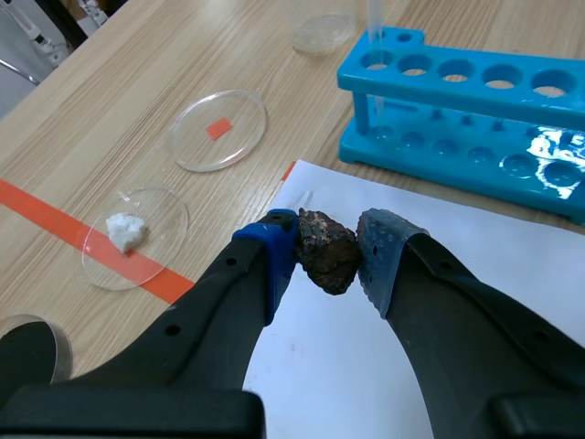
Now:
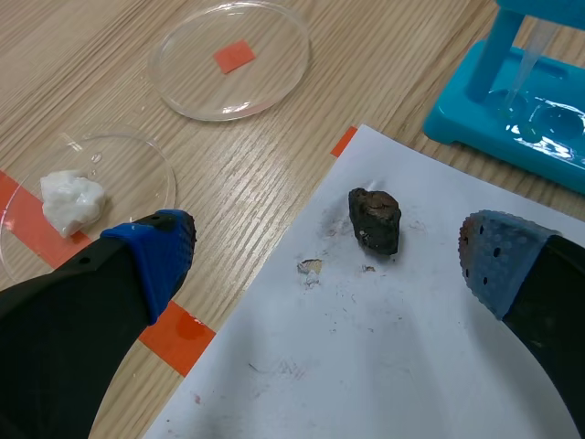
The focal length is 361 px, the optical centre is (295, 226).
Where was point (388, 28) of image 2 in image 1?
[316, 95]
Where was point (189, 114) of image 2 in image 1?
[193, 169]
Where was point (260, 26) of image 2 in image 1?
[235, 106]
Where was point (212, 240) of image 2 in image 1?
[212, 242]
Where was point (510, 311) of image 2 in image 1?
on the gripper
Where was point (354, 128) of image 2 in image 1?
[294, 162]
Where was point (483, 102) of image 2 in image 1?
[368, 135]
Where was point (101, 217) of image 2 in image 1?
[143, 238]
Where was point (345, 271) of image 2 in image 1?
hidden
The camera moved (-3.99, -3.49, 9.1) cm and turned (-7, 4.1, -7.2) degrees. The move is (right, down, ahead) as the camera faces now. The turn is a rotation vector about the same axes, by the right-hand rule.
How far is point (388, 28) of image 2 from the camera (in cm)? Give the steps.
Match in image 1: (316, 95)
Lens distortion: small
Corrected for the turn = (316, 95) rotated by (7, -4.1, 7.2) degrees = (311, 45)
Disparity in x = 311 − 388 = -77 px
Pixels from centre = 311 − 295 = 16 px
Depth = (focal length × move right − pixels from centre × move ahead) / disparity = (361 × (-3.99) − 16 × 9.1) / (-77) = (-1440.39 − 145.6) / (-77) = -1585.99 / (-77) = 20.6 cm
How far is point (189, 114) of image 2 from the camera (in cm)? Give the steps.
Match in image 1: (193, 169)
Lens distortion: small
Corrected for the turn = (193, 169) rotated by (7, -4.1, 7.2) degrees = (172, 106)
Disparity in x = 172 − 189 = -17 px
Pixels from centre = 172 − 295 = -123 px
Depth = (focal length × move right − pixels from centre × move ahead) / disparity = (361 × (-3.99) − (-123) × 9.1) / (-17) = (-1440.39 − (-1119.3)) / (-17) = -321.09 / (-17) = 18.9 cm
